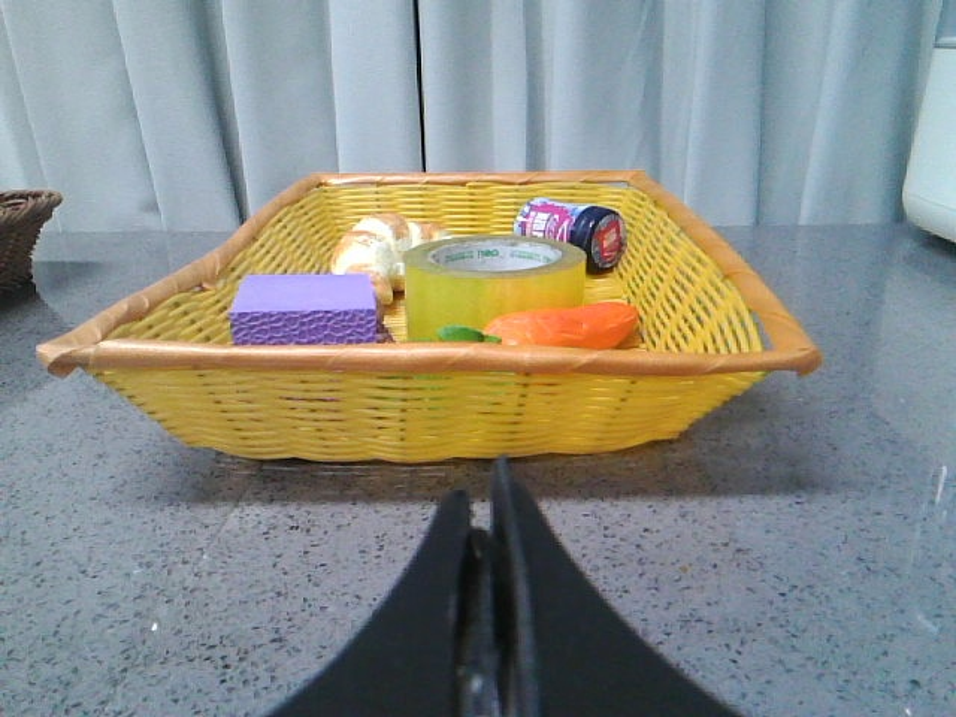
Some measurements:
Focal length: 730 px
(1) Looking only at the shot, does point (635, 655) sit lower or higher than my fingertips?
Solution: lower
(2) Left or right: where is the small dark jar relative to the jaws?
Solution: right
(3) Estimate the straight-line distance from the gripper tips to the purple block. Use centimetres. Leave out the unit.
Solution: 21.2
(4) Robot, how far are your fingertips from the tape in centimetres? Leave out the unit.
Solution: 28.6
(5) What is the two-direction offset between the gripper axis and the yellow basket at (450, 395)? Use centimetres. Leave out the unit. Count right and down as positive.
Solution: (-1.3, 4.7)
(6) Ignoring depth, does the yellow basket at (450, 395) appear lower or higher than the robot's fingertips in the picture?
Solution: higher
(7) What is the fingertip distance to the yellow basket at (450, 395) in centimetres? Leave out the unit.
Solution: 16.5
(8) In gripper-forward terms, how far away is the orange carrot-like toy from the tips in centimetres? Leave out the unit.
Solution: 26.5
